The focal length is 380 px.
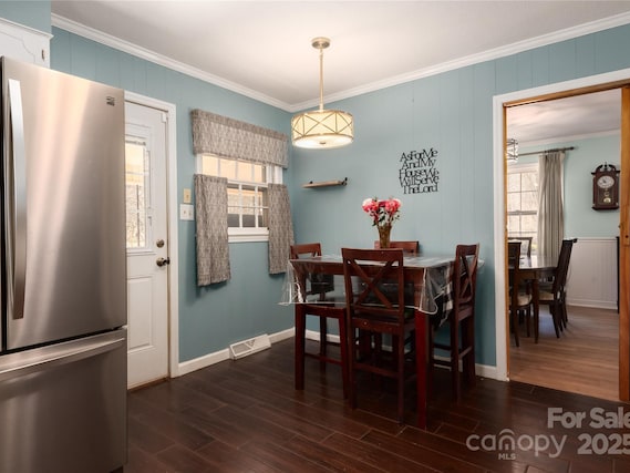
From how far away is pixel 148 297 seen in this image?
2.99 metres

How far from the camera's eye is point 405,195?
11.7ft

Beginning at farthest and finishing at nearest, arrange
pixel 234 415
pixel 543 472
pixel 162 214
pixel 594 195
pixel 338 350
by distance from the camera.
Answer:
pixel 594 195 → pixel 338 350 → pixel 162 214 → pixel 234 415 → pixel 543 472

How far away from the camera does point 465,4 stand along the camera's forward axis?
243 cm

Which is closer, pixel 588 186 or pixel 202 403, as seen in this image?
pixel 202 403

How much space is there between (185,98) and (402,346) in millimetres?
2684

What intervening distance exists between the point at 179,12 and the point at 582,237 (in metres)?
6.13

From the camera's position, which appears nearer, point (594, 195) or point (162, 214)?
point (162, 214)

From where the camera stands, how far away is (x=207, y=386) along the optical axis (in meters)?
2.94

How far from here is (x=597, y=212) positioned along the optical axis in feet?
18.6

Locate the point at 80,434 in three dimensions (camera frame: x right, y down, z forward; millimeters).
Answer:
(-1011, 853, 1604)

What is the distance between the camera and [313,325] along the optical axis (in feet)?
13.9

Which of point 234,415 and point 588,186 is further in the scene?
point 588,186

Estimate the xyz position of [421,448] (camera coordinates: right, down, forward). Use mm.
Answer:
(582, 1160, 2082)

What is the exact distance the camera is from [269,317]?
13.2 feet

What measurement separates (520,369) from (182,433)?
8.97 ft

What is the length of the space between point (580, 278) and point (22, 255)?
22.3ft

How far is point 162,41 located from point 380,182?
2219 millimetres

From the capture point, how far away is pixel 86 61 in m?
2.63

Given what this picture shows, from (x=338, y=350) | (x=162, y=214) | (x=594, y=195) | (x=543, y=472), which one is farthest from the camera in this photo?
(x=594, y=195)

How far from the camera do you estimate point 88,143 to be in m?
1.63

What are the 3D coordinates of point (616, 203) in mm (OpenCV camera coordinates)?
(4284, -473, 5460)

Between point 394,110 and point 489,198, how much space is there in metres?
1.23
